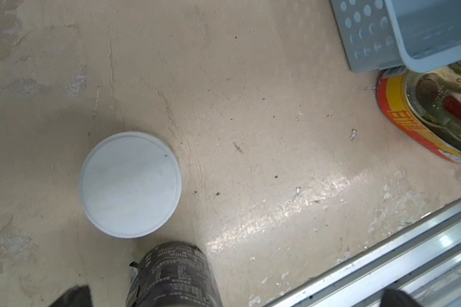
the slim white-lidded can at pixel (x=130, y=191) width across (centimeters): 6.4
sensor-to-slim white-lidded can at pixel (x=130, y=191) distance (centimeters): 19.8
